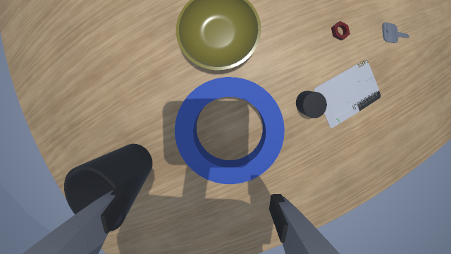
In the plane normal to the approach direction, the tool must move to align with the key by 24.1 cm to the right and 14.3 cm up.
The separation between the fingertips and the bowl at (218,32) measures 17.9 cm.
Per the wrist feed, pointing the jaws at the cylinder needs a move up.
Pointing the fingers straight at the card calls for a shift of 17.2 cm to the right and 5.9 cm up.
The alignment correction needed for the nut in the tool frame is 16.2 cm to the right and 13.5 cm up.
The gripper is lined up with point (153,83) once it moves 6.1 cm to the left and 6.6 cm up.
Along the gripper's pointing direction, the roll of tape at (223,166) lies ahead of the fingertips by 10.7 cm.
